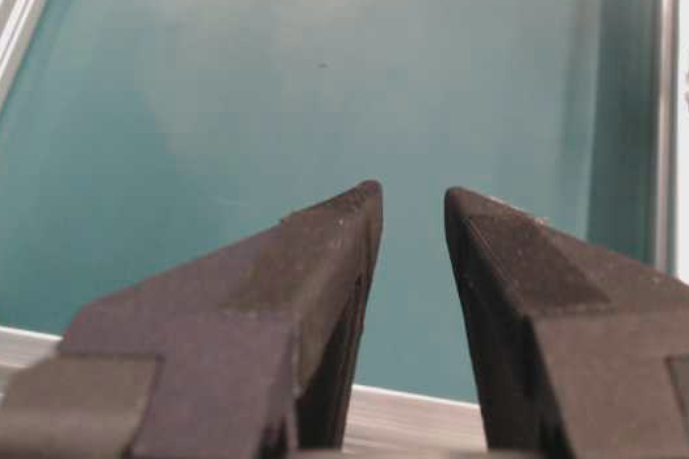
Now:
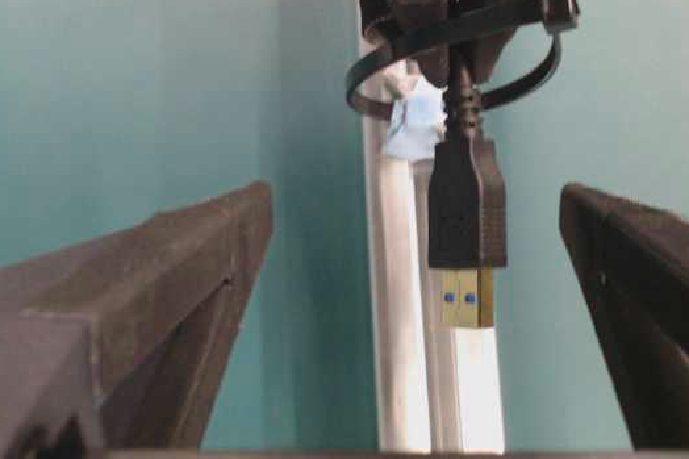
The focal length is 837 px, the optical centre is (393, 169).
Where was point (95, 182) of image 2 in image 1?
[455, 111]
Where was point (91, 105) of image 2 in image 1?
[458, 61]
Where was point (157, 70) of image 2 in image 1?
[508, 48]
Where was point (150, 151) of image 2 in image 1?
[497, 99]
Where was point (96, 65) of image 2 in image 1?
[465, 36]
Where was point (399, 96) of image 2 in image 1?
out of view
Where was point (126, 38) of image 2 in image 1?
[489, 24]
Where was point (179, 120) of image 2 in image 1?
[520, 83]
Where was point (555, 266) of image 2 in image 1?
out of view
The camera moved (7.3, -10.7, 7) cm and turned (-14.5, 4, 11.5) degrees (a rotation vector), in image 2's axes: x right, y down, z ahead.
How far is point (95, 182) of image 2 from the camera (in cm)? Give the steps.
Match in image 1: (455, 111)
Lens distortion: small
With the camera's turn undone = (455, 111) rotated by (14.5, -4, -11.5) degrees = (363, -115)
Shift in y = -115 - 182 = -297 px
Pixels from centre = -115 - 169 = -284 px
Depth = (focal length · move down - pixels from centre · move ahead) / shift = (837 · (-10.7) - (-284) · 7) / (-297) = (-8955.9 - (-1988)) / (-297) = -6967.9 / (-297) = 23.5 cm
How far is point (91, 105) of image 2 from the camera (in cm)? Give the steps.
Match in image 1: (458, 61)
Lens distortion: small
With the camera's turn undone = (458, 61) rotated by (14.5, -4, -11.5) degrees = (355, -171)
Shift in y = -171 - 105 = -276 px
Pixels from centre = -171 - 169 = -340 px
Depth = (focal length · move down - pixels from centre · move ahead) / shift = (837 · (-10.7) - (-340) · 7) / (-276) = (-8955.9 - (-2380)) / (-276) = -6575.9 / (-276) = 23.8 cm
